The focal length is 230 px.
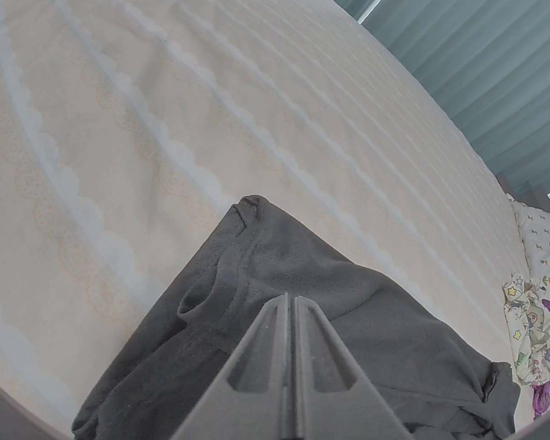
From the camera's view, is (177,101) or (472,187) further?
(472,187)

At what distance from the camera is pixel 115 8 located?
0.555 feet

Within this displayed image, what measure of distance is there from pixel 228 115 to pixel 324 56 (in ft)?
1.00

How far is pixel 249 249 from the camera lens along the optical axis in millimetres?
141

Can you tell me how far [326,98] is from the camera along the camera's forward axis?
29.6 centimetres

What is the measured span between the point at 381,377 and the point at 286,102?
11.16 inches

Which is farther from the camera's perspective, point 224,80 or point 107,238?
point 224,80

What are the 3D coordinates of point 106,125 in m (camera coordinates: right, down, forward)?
(-0.120, -0.062, 0.134)

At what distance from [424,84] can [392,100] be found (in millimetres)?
1028

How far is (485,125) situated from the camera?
102.9 centimetres

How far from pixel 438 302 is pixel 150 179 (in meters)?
0.33

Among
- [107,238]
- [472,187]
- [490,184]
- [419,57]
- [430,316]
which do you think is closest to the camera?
[107,238]

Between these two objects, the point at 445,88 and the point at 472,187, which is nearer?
the point at 472,187

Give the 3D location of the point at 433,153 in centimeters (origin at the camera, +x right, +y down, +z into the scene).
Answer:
(36.7, -14.4, 45.1)

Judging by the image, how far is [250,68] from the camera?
237mm

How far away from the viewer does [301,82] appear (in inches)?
11.04

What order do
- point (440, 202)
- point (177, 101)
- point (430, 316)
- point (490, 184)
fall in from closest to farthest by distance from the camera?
point (177, 101) < point (430, 316) < point (440, 202) < point (490, 184)

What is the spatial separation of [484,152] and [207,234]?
5.912ft

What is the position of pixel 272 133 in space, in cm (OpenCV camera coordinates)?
(-0.3, -8.3, 21.3)

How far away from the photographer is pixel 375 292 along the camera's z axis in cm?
17.2

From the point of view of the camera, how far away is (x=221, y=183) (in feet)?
0.55

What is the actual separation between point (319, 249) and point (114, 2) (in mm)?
358

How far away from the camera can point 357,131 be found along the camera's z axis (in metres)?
0.30
